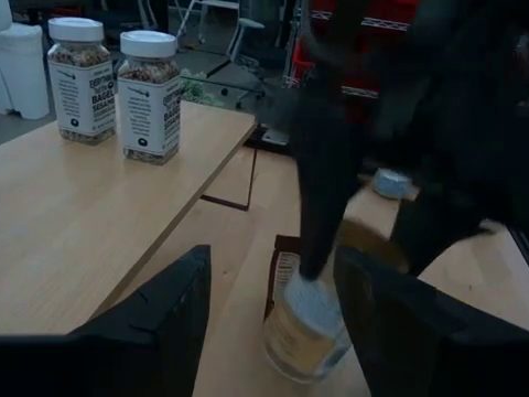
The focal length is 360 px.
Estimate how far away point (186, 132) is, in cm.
39.8
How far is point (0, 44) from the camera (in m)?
2.354
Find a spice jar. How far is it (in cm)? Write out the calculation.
Location: (149, 72)
Edges: (119, 97), (180, 97)
Size in pixels = 180 - 119 = 61 px
Physical size: about 5.1 cm
Distance = focal length * physical size / size in pixels = 360 * 5.1 / 61 = 30.1 cm
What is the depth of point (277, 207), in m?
0.561
